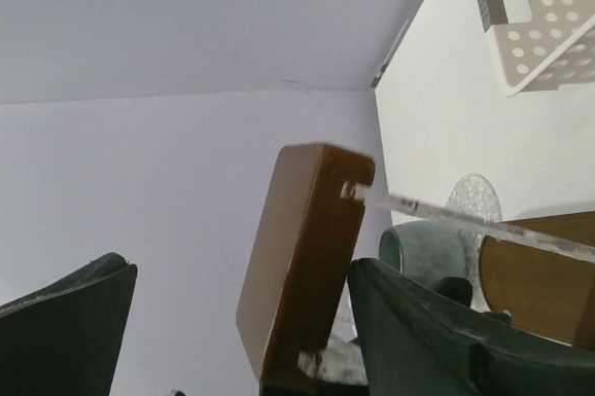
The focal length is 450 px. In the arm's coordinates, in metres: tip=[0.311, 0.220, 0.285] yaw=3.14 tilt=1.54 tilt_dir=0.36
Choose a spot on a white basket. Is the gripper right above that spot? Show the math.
White basket: pixel (583, 43)
Spot straight below the gripper: (268, 265)
Gap right in the image ~ -0.144 m, ignoring height (the point only appears right of the landing spot because of the viewpoint)
Gap up in the image ~ -0.065 m, ignoring height (the point only appears above the landing spot because of the viewpoint)
Image right, in the arm's axes = (cos(yaw), sin(yaw)) = (cos(3.14), sin(3.14)) = (-1.000, 0.002)
Image up, in the arm's axes = (-sin(yaw), cos(yaw)) = (-0.002, -1.000)
Move = gap right * image right + gap up * image up = -0.144 * (-1.000, 0.002) + (-0.065) * (-0.002, -1.000) = (0.144, 0.065) m
Target = tip + move = (0.311, 0.220) + (0.144, 0.065) = (0.455, 0.285) m
Distance to move = sqrt(0.144**2 + 0.065**2) = 0.158 m
Lined up (within 0.02 m)? 0.158 >= 0.02, so no
